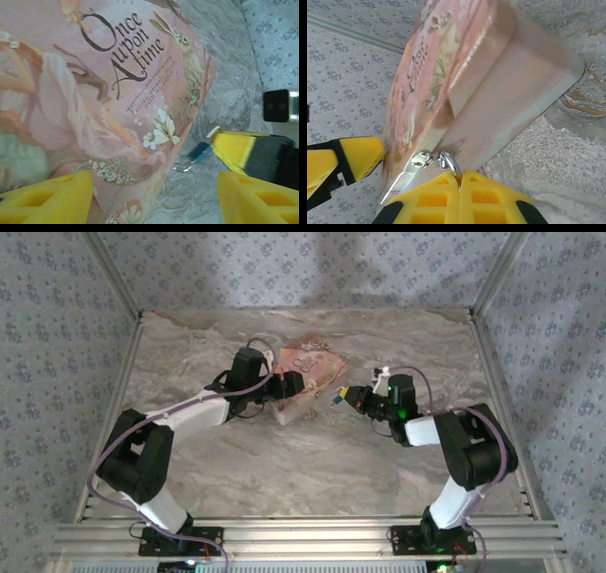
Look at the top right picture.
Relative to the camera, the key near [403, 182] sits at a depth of 7 inches.
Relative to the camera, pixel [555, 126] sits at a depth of 5 inches.
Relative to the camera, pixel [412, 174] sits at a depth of 7 inches.
